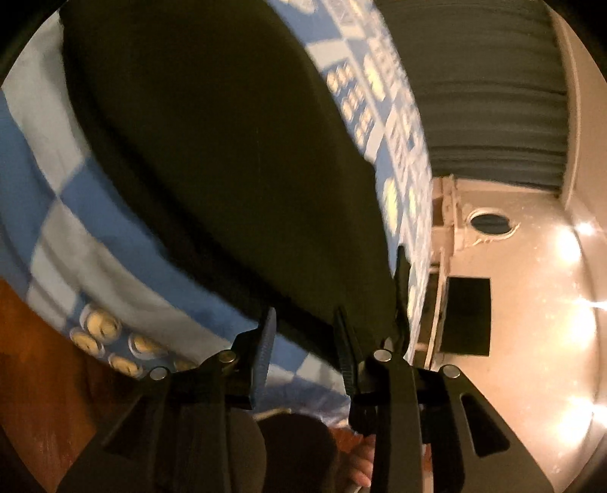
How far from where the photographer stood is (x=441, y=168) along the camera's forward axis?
261.5 centimetres

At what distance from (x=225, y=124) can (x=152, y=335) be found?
0.426 feet

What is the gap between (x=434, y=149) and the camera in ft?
8.077

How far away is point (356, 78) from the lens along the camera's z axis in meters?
0.317

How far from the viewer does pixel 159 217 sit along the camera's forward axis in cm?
9.4

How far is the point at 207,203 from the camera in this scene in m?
0.109

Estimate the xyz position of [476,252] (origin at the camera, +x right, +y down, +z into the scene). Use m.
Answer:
(2.012, -0.031, 2.156)

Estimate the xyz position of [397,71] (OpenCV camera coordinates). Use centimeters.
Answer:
(44.9, -86.6, 78.0)

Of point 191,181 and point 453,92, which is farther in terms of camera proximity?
point 453,92

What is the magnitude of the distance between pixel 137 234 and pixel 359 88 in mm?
410

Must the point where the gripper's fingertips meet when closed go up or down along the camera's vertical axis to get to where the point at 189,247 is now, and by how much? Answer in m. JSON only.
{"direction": "up", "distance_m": 0.039}

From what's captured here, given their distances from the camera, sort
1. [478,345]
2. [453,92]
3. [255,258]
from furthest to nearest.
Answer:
[453,92], [478,345], [255,258]

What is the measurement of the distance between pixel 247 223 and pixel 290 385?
0.160m

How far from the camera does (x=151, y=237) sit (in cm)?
9.5

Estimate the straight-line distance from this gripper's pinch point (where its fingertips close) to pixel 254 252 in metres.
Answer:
0.046

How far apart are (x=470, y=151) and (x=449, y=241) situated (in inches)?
51.61

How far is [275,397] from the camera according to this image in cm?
21.8

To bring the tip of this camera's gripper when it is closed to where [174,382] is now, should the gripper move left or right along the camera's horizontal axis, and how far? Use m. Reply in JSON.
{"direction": "left", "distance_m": 0.044}

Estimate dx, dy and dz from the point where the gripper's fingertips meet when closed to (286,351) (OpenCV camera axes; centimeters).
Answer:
(-1.3, 4.5, 5.1)

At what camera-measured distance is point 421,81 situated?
1.827 metres

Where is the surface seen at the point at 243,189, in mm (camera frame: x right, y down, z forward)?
(-34, -37, 126)

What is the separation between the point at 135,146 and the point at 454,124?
10.377 feet

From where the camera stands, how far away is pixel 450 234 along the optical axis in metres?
2.159

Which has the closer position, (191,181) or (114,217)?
(114,217)

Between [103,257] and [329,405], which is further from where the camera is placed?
[329,405]

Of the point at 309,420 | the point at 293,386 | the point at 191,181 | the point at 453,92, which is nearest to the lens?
the point at 191,181

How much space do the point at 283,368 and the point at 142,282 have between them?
13.5cm
